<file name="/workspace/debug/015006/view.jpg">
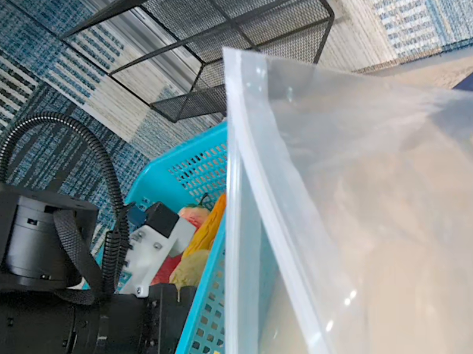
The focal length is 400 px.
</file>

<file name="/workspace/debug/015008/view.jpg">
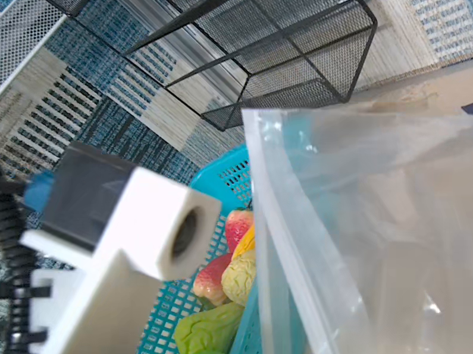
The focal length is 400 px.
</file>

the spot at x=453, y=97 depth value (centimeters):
45.3
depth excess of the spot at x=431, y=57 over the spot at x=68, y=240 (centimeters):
38.9
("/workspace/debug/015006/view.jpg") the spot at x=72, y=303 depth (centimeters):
34.7
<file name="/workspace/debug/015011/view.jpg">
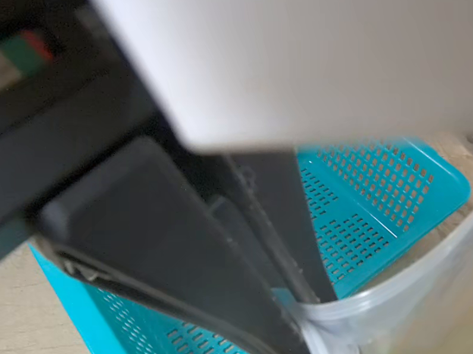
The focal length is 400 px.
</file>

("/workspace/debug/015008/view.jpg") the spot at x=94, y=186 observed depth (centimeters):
14.6
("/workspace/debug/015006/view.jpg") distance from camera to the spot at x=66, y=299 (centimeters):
34.4
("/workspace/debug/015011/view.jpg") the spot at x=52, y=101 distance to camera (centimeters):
7.5
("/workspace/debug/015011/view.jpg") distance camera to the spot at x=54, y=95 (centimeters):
7.5
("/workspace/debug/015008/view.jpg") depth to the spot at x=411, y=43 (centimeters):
54.1
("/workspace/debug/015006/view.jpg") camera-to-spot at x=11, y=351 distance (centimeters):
32.2
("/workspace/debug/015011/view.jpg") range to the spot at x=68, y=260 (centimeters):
7.8
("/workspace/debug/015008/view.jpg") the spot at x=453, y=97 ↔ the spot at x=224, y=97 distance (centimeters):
51.9
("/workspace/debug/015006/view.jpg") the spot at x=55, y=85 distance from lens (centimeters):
77.7
